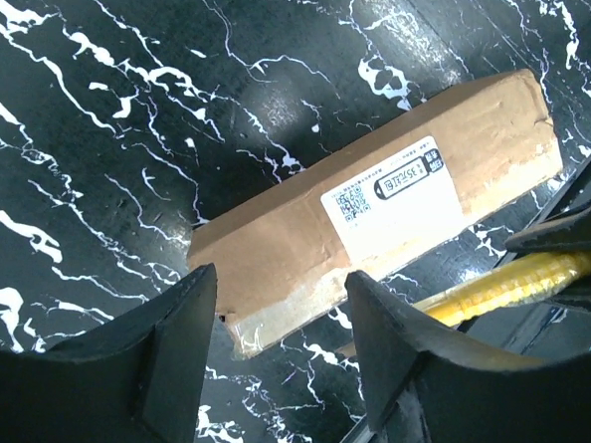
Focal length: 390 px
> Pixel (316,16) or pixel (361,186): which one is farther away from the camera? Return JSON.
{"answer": "pixel (316,16)"}
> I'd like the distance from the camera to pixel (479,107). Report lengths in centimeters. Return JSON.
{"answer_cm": 22.8}
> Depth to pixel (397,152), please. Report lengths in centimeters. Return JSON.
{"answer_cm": 22.4}
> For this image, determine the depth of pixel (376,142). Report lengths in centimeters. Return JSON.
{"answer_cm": 24.1}
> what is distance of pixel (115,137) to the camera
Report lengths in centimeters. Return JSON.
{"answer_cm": 26.0}
